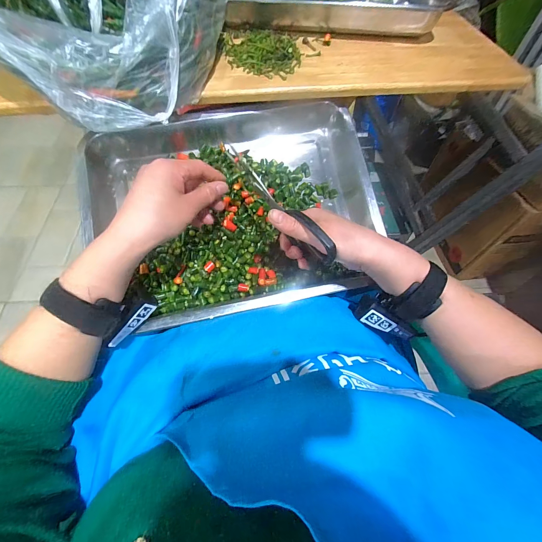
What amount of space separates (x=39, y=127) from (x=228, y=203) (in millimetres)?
1540

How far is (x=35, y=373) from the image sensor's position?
9.44 inches

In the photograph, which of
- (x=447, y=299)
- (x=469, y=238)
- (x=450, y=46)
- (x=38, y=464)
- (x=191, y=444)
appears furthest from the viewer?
(x=469, y=238)

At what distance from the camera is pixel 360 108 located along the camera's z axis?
137.7 cm

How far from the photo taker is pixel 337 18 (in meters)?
0.463

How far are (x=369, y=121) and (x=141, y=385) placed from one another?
1.524 meters

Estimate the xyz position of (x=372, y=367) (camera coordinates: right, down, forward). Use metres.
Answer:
(0.095, 0.091, 0.267)

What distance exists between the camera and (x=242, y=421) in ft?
0.603

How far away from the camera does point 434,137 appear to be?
1.298 metres

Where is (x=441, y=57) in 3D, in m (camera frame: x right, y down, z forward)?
(0.265, -0.332, 0.444)

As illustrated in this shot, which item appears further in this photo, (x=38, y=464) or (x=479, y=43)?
(x=479, y=43)

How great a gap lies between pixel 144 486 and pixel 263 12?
0.634 metres

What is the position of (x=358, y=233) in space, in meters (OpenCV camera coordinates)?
(0.092, -0.039, 0.297)

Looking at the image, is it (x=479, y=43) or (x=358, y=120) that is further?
(x=358, y=120)

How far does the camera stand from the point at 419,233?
962mm

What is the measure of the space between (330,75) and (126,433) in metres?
0.499

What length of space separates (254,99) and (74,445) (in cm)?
45.3

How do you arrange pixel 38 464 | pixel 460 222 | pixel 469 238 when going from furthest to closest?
pixel 469 238, pixel 460 222, pixel 38 464

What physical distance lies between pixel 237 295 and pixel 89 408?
0.203m

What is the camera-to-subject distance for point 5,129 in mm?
1383

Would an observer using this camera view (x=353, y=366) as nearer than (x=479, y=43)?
Yes

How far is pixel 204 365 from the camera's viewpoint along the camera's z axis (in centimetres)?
27.8

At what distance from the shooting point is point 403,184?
1.087 metres
